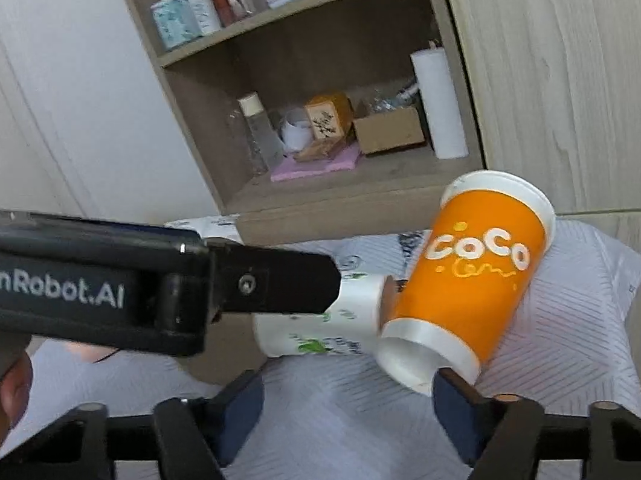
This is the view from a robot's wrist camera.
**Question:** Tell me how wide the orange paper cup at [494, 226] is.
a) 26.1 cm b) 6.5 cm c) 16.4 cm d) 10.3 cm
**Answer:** b

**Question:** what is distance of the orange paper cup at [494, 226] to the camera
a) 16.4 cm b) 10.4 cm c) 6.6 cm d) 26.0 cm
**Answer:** d

